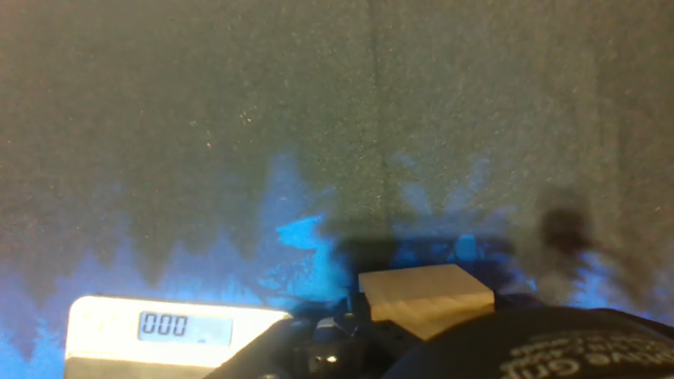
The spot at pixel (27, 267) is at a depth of 22.8 centimetres.
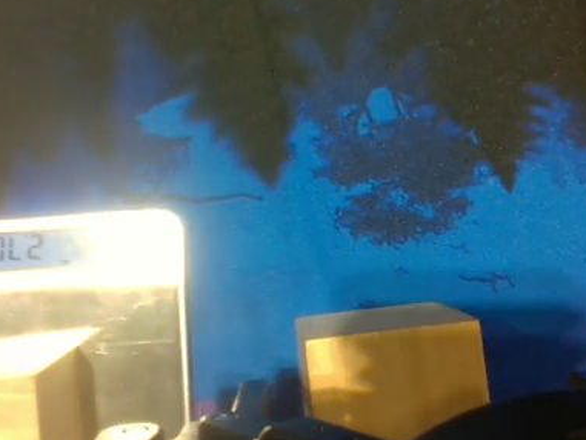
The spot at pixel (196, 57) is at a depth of 28.3 centimetres.
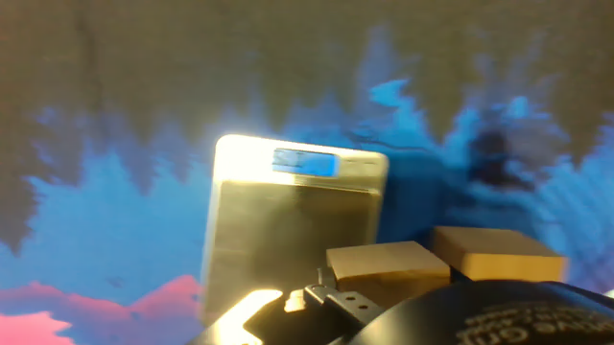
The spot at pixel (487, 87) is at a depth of 28.5 centimetres.
